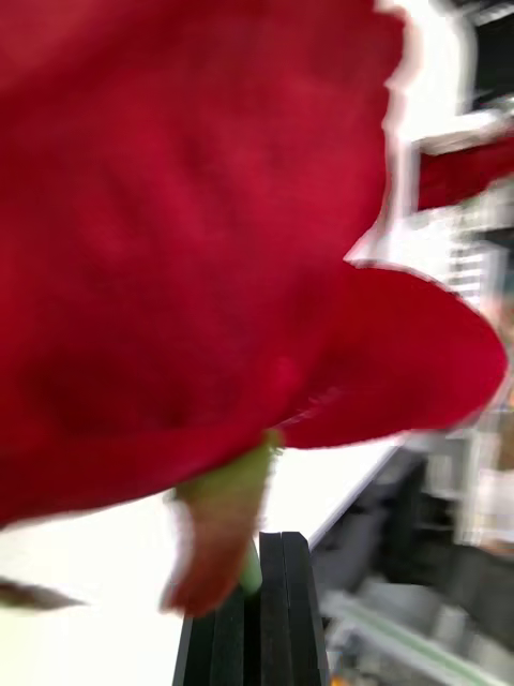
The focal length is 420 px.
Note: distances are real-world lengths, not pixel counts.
(1) how far apart the spot at pixel (x=472, y=123) and the spot at pixel (x=350, y=571)
Solution: 312.4 cm
(2) How far is the spot at pixel (x=393, y=247) from me, looking through this camera?
Solution: 63.1 cm
(3) which is deeper the spot at pixel (x=328, y=565) or the spot at pixel (x=472, y=123)
Solution: The spot at pixel (x=328, y=565)
(4) What depth does the camera see the spot at pixel (x=457, y=98) at?
Solution: 79.4 cm
(5) How far back from the lens is the spot at pixel (x=350, y=571)?
Solution: 297.0 cm
(6) Tell me whether the spot at pixel (x=154, y=664) is closer to the camera than the spot at pixel (x=384, y=255).
Solution: Yes
(7) Find the real distance, not the image one, between the spot at pixel (x=328, y=565) and the spot at pixel (x=457, y=98).
Solution: 259.9 cm
